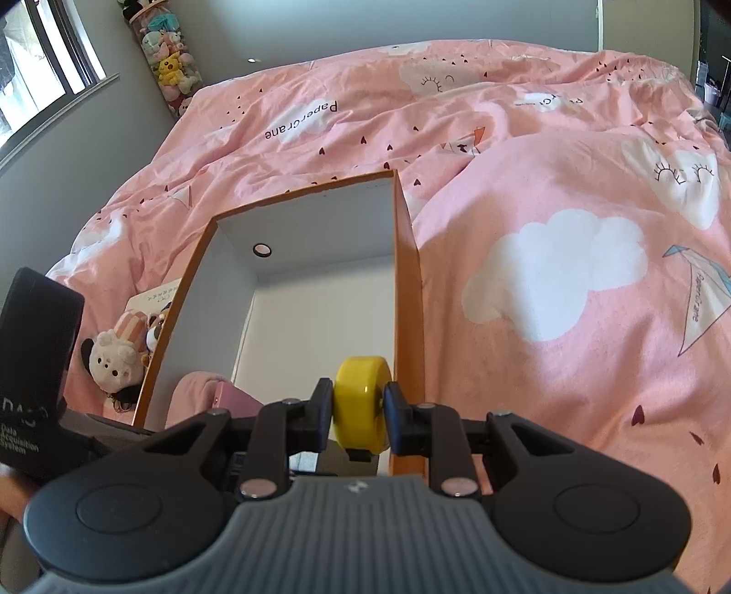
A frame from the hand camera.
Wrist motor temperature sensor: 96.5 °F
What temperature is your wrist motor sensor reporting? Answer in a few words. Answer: 96.5 °F
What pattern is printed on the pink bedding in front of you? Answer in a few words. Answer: White clouds and paper cranes
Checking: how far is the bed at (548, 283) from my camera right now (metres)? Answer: 0.214 metres
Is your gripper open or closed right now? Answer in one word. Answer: Closed
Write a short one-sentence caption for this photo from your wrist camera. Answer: A black gripper holds a yellow object over an open box on a bed with pink bedding.
